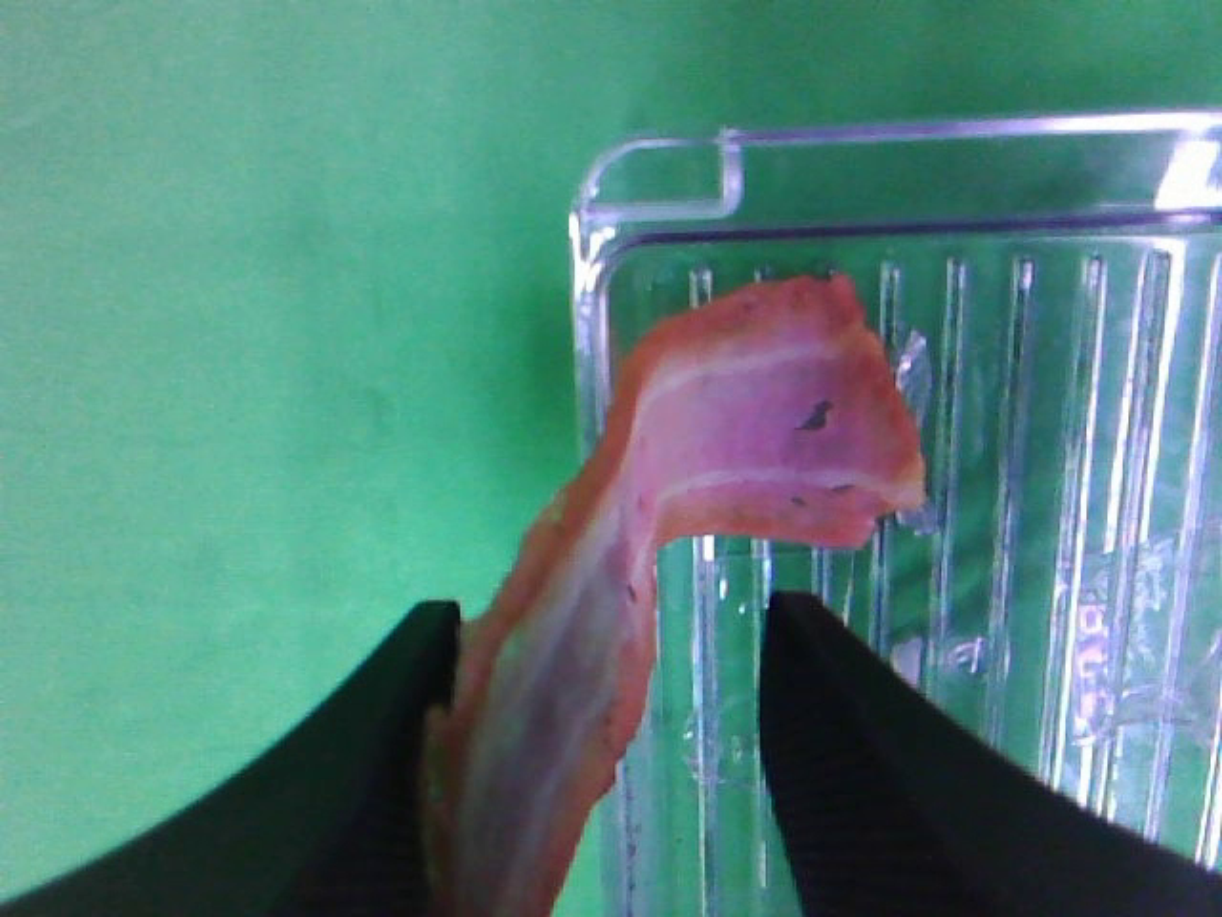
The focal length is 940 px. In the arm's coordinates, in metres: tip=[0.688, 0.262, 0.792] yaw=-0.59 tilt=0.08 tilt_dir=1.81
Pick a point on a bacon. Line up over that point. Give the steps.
Bacon: pixel (757, 419)
Where the gripper would land: (606, 664)
Error right in the picture ≈ 0.024 m
Error up in the picture ≈ 0.016 m
Picture right, in the arm's axes = (cos(yaw), sin(yaw)) = (cos(-0.59), sin(-0.59)) = (0.831, -0.556)
Picture up, in the arm's axes = (-sin(yaw), cos(yaw)) = (0.556, 0.831)
Move = error right × picture right + error up × picture up = 0.024 × (0.831, -0.556) + 0.016 × (0.556, 0.831) = (0.029, 0.000) m
Goal = tip + move = (0.688, 0.262) + (0.029, 0.000) = (0.717, 0.262) m
Length of the move = √(0.029² + 0.000²) = 0.029 m
Lined up to begin with (within 0.02 m)? 0.029 ≥ 0.02, so no
